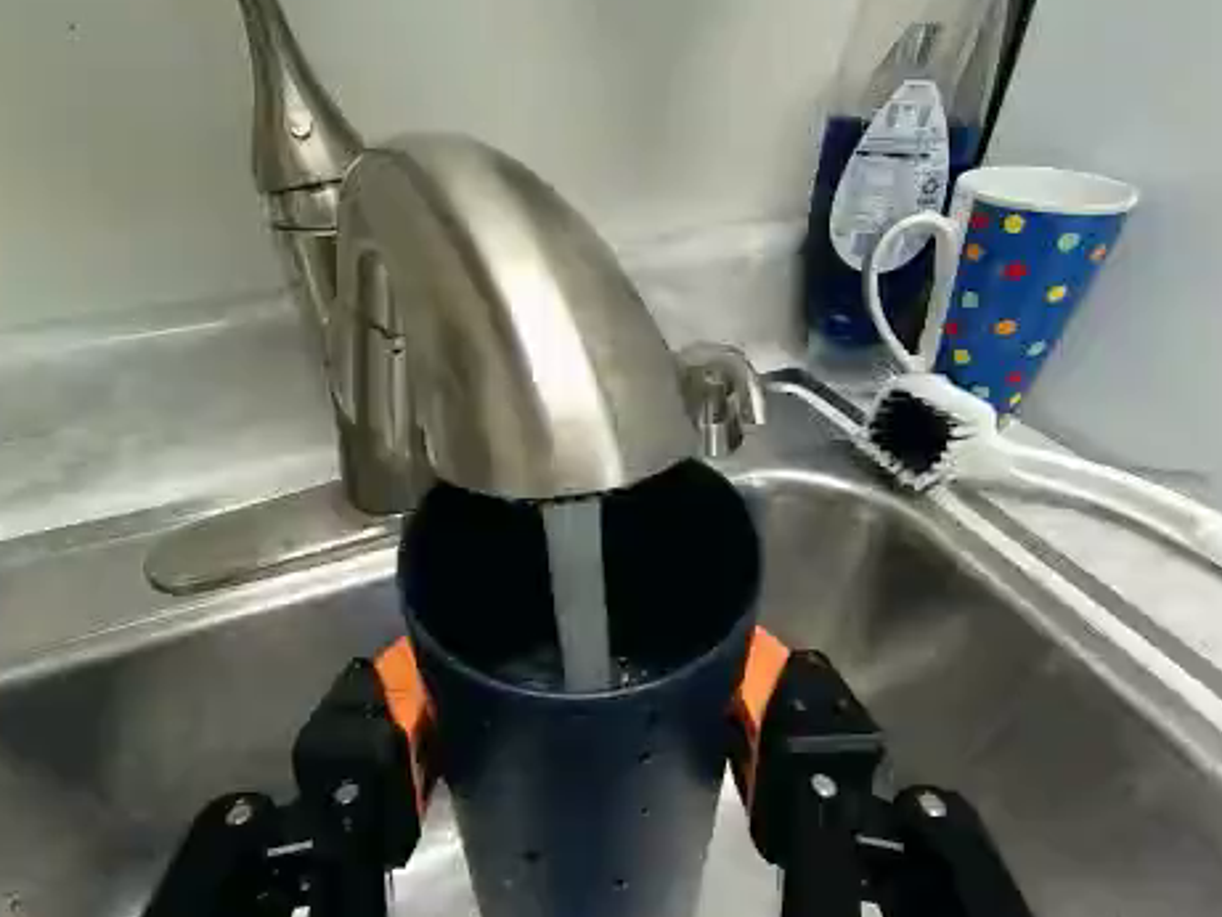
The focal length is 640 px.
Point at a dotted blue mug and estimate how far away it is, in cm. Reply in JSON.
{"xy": [1029, 274], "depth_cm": 34.5}
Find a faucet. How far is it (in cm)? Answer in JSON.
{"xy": [502, 343], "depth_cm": 11.3}
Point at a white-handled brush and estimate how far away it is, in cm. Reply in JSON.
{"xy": [1154, 504], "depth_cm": 33.9}
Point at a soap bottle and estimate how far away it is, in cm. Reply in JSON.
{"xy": [894, 168], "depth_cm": 38.7}
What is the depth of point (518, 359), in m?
0.113
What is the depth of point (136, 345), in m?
0.345
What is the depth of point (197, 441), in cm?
38.1
